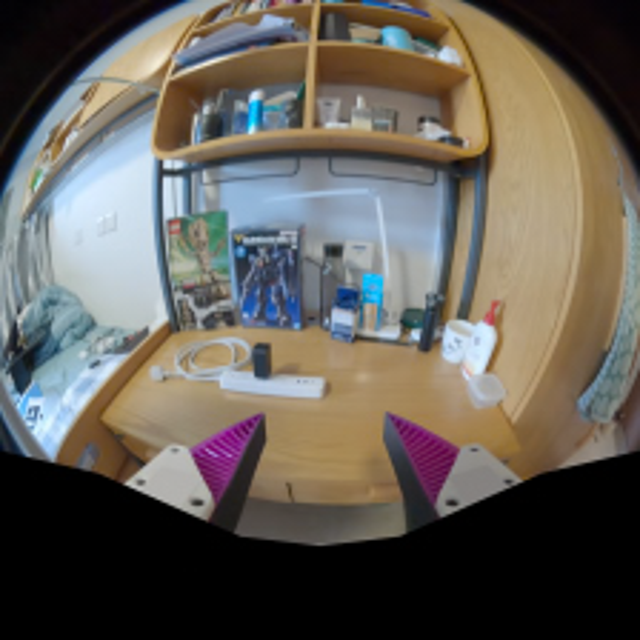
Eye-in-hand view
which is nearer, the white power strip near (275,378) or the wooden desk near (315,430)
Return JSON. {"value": "wooden desk"}
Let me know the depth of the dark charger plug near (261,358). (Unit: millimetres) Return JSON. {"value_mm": 482}
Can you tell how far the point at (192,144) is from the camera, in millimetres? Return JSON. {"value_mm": 449}
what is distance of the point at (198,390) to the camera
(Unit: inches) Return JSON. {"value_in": 19.6}
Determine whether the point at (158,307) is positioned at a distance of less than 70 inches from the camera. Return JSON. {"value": true}
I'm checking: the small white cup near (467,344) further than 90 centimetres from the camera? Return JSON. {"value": false}
